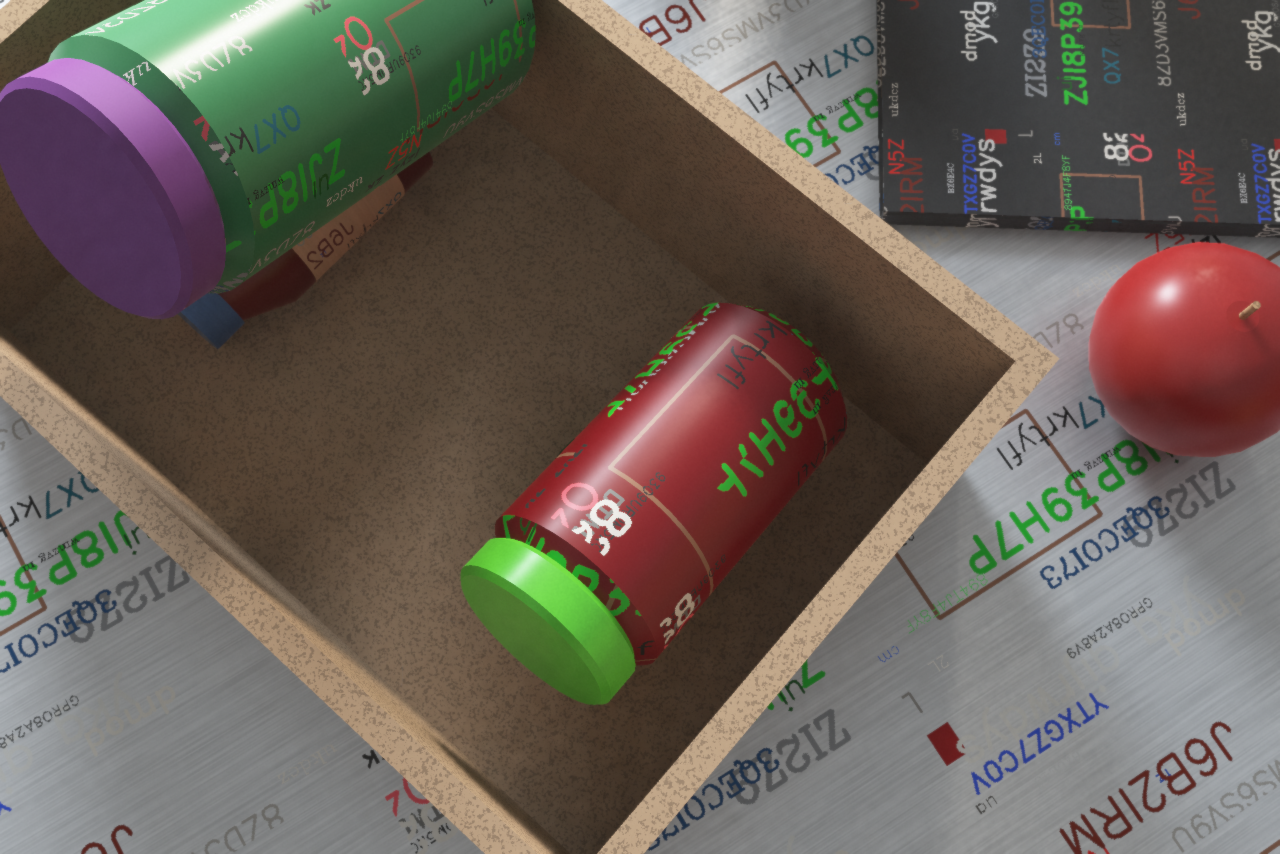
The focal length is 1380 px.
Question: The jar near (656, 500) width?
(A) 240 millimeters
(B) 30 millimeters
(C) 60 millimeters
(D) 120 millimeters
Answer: C

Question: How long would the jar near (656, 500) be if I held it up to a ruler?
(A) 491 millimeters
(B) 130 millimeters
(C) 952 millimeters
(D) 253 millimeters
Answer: B

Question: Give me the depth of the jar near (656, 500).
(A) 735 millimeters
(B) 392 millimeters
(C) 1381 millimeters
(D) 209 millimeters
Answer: B

